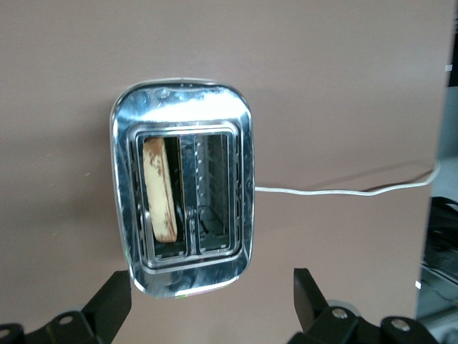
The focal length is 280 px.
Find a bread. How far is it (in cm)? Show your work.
Location: (158, 188)
Edges: (151, 138), (166, 242)
Size in pixels = √((166 − 151)² + (242 − 138)²) = 105 px
True size ≈ 11.7 cm
Distance = focal length × true size ÷ size in pixels = 280 × 11.7 ÷ 105 = 31.2 cm
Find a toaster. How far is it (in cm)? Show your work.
Location: (182, 272)
Edges: (177, 79), (192, 294)
Size in pixels = √((192 − 177)² + (294 − 79)²) = 216 px
True size ≈ 24.5 cm
Distance = focal length × true size ÷ size in pixels = 280 × 24.5 ÷ 216 = 31.8 cm
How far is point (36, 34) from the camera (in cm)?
37.9
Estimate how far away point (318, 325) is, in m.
0.10
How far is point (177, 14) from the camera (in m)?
0.42
